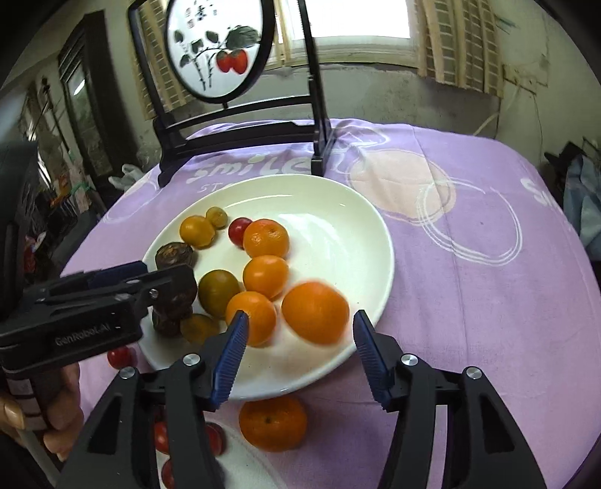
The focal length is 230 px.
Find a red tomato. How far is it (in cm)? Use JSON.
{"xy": [236, 230], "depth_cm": 22.7}
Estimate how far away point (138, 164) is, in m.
1.180
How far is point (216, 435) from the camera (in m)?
0.121
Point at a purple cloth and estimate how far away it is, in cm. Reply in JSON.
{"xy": [495, 287], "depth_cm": 16.2}
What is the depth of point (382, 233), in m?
0.189
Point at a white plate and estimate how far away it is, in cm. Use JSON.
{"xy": [341, 243], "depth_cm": 22.1}
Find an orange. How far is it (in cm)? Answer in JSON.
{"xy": [274, 425], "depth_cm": 10.9}
